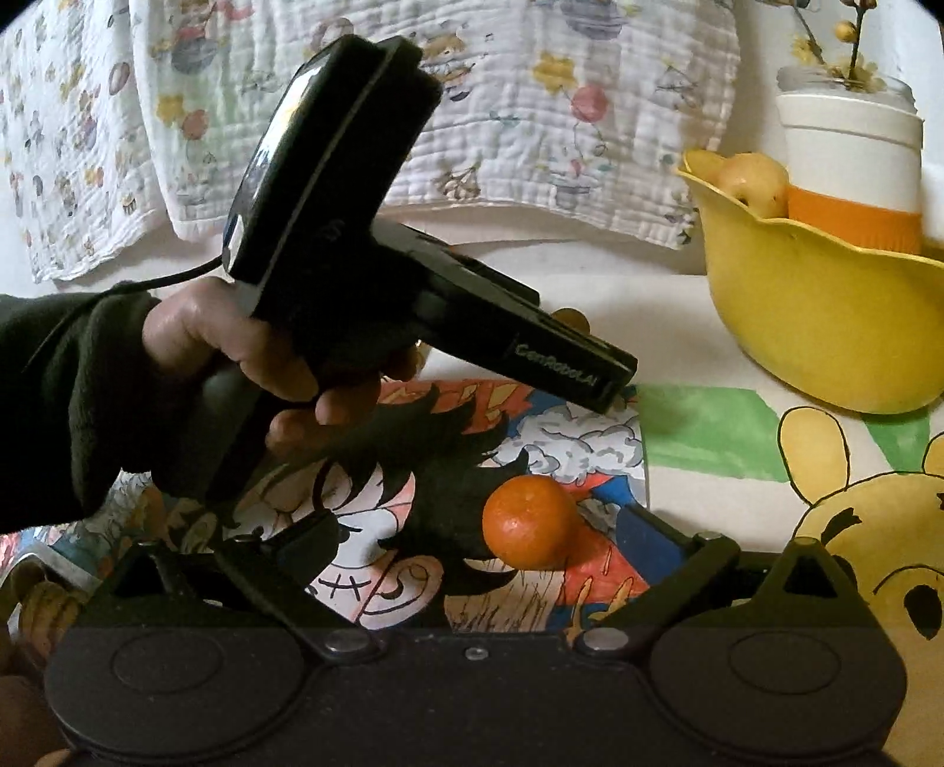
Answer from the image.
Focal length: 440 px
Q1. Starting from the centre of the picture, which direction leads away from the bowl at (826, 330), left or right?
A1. left

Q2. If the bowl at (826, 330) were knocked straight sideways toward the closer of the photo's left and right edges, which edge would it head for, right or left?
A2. right

